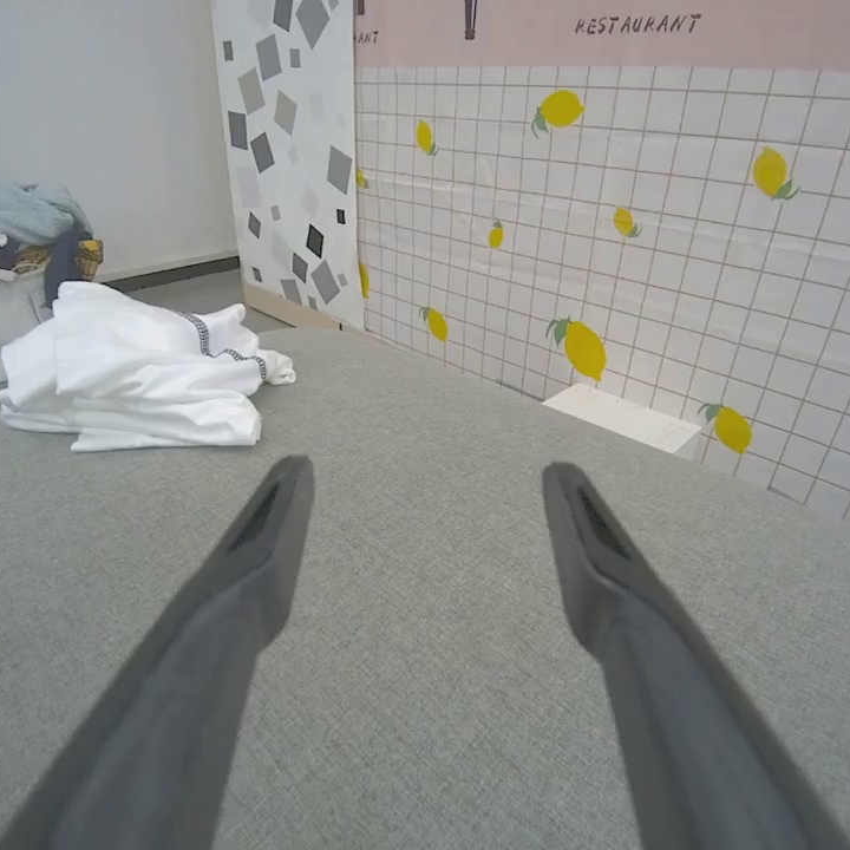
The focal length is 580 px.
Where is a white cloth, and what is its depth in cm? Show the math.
Pixel: (137, 373)
Edge pixels: (3, 355), (253, 392)
Size in the image = √((253 - 3)² + (392 - 355)²) = 253 px
Real size ≈ 17.3 cm
Depth = focal length × real size / size in the image = 580 × 17.3 / 253 = 39.7 cm
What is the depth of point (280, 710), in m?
0.237
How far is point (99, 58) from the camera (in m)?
1.568
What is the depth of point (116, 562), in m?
0.311
